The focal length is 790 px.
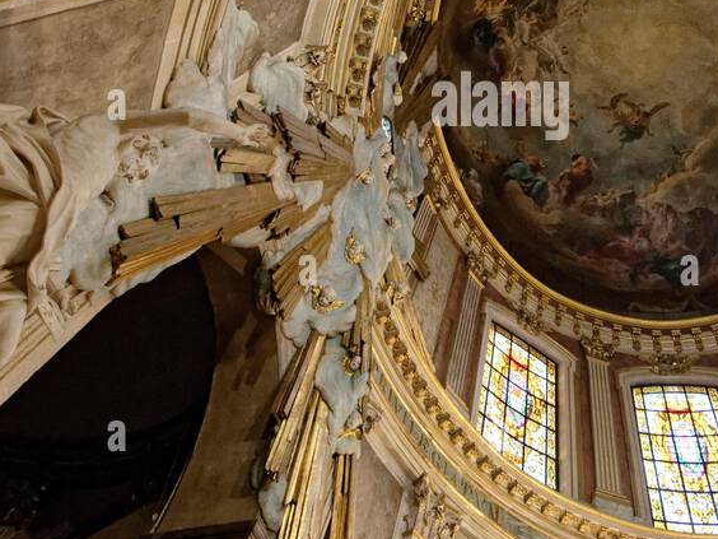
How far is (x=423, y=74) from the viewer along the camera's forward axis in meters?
11.8

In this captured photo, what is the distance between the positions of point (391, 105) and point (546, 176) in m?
6.33

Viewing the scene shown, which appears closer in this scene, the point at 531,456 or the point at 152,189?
the point at 152,189

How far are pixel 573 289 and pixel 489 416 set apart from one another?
13.1 feet

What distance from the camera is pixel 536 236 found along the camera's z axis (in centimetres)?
1483

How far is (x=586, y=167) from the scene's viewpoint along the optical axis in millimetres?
15266

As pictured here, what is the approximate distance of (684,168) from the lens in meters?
15.1

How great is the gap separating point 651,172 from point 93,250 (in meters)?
12.9

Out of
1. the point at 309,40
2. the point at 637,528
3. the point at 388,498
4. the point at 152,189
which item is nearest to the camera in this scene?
the point at 152,189

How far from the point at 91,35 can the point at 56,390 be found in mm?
4146

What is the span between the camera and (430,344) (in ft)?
37.5

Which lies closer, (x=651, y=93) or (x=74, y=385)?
(x=74, y=385)

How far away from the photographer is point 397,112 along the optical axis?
429 inches

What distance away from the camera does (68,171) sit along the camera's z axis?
4188 mm

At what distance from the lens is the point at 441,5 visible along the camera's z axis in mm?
12246

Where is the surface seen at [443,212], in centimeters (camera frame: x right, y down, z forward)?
(146, -97, 1320)

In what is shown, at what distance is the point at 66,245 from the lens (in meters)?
4.55

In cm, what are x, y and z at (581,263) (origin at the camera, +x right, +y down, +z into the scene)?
(429, -12, 1486)

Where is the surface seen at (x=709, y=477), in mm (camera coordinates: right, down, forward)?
(5485, 3233, 12107)

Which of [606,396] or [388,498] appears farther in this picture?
[606,396]

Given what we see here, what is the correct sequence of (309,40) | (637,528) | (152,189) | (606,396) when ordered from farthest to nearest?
(606,396)
(637,528)
(309,40)
(152,189)

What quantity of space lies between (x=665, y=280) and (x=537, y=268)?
8.66 ft

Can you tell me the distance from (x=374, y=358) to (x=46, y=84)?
5101mm
